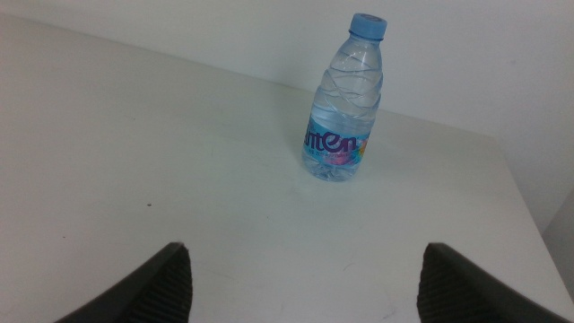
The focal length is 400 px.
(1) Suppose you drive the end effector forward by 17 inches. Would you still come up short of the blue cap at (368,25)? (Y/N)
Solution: N
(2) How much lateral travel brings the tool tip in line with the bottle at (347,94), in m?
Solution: From here, 0.049 metres right.
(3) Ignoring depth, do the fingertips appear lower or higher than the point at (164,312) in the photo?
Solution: The fingertips are higher in the photo.
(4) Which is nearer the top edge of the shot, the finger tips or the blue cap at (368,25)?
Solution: The blue cap at (368,25) is nearer the top of the shot than the finger tips.
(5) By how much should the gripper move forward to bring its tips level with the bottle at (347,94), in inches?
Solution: That'd be 10.8 inches.
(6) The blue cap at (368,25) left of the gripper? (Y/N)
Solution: N
